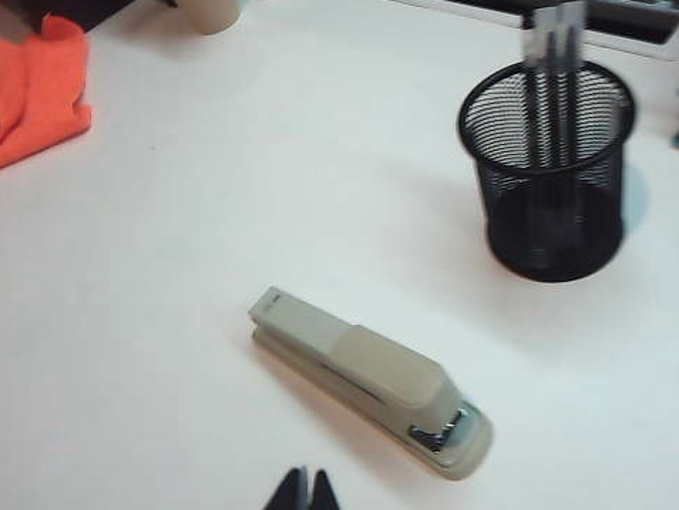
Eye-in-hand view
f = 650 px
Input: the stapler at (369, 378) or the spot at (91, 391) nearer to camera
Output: the stapler at (369, 378)
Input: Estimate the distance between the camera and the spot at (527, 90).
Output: about 35.7 cm
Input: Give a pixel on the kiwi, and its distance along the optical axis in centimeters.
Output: kiwi not visible
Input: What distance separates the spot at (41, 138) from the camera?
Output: about 62.5 cm
